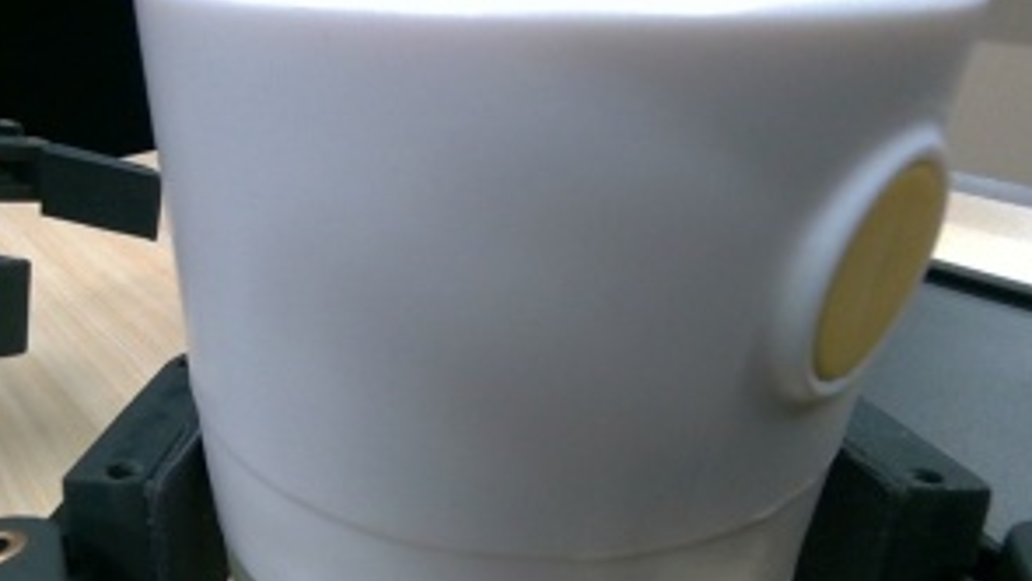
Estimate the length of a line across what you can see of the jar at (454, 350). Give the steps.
True span ≈ 5.2 cm
Endpoints: (190, 350), (872, 350)
Span in pixels = 872 - 190 = 682 px
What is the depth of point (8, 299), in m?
0.158
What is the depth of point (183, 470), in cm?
7.5
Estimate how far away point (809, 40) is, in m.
0.040
